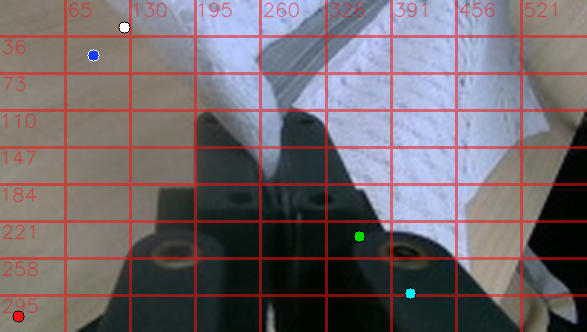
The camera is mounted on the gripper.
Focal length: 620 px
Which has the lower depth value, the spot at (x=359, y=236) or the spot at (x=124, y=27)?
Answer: the spot at (x=359, y=236)
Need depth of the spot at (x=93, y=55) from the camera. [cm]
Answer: ~15.0 centimeters
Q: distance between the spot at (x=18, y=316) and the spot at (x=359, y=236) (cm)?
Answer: ~7.9 centimeters
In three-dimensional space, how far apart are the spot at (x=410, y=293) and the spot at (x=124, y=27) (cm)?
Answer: ~12.0 centimeters
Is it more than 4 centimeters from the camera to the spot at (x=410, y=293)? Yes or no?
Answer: yes
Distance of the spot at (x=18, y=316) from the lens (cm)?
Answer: ~12.1 centimeters
